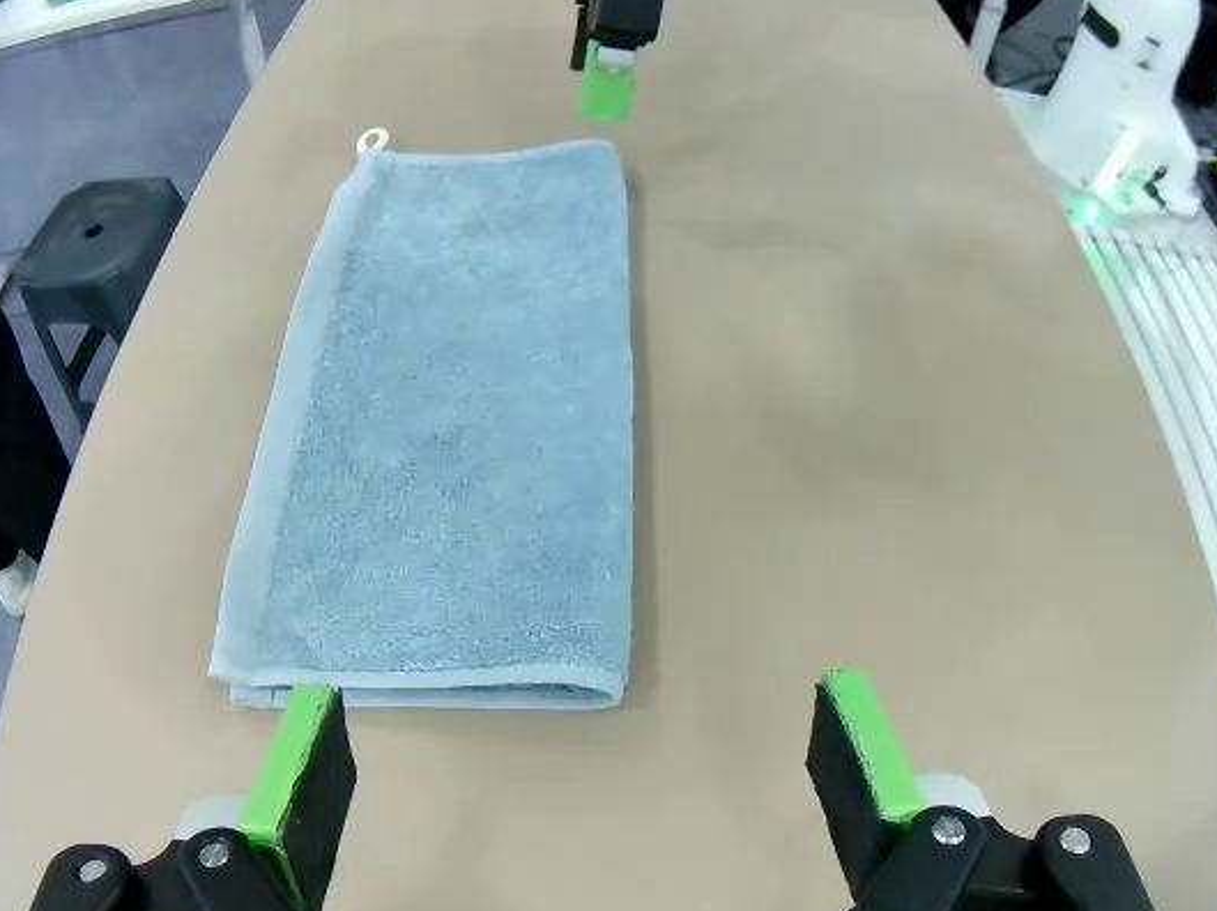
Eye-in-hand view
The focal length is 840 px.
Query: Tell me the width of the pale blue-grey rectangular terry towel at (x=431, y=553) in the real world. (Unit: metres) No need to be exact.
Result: ~0.18 meters.
